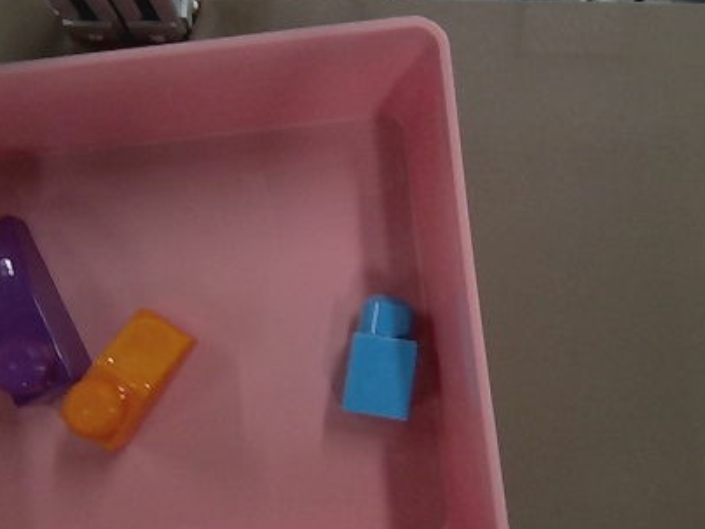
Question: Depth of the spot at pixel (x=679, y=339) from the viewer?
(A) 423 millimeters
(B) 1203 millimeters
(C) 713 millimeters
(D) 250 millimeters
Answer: A

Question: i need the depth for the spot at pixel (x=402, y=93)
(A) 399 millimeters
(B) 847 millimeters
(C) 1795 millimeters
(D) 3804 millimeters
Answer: A

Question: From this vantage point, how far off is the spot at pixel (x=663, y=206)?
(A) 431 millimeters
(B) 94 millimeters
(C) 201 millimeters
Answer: A

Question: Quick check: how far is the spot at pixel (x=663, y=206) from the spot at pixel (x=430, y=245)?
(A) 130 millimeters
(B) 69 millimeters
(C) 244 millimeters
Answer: A

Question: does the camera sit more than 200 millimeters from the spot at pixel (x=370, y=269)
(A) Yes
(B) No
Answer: A

